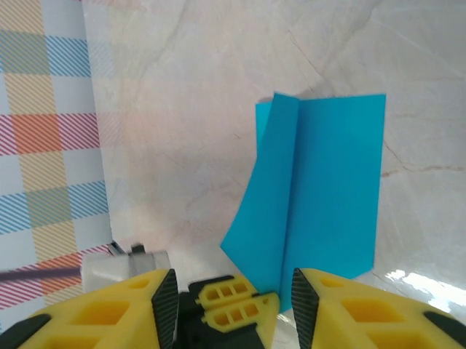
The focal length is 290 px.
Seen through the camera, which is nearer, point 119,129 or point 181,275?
point 181,275

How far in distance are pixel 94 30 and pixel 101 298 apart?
0.640m

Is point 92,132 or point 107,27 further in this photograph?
point 92,132

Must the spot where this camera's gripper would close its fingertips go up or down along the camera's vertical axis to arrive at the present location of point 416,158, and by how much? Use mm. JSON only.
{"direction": "up", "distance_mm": 43}

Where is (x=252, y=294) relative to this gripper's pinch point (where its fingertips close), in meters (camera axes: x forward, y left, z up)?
(0.131, -0.016, -0.059)

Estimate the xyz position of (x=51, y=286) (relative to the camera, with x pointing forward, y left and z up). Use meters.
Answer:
(0.695, 0.437, -0.274)

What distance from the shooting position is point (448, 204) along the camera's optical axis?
0.431 ft

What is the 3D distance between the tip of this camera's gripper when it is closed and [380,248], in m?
0.108

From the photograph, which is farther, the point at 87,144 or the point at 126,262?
the point at 87,144

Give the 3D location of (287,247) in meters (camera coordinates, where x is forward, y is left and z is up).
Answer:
(0.220, -0.044, -0.055)

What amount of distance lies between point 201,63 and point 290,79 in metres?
0.118

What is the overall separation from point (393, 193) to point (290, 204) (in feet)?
0.245

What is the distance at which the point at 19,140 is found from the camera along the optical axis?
2.055 ft

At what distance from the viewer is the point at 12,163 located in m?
0.624

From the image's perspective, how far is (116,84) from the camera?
0.505m

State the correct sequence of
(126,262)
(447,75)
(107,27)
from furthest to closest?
(107,27)
(126,262)
(447,75)

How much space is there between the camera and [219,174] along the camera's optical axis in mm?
281

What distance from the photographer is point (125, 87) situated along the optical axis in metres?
0.468

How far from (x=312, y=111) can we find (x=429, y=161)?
7.3cm

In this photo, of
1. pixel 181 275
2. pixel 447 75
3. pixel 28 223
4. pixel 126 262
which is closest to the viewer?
pixel 447 75

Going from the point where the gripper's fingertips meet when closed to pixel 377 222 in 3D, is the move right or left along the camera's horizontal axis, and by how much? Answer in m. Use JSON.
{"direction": "right", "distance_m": 0.081}

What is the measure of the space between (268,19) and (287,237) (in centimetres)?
16.0

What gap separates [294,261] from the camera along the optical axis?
216 millimetres

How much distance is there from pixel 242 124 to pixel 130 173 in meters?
0.337

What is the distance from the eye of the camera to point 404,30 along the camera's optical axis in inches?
5.32

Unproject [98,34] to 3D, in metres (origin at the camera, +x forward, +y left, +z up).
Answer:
(0.553, 0.255, 0.276)

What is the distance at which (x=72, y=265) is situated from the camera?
71.8 centimetres
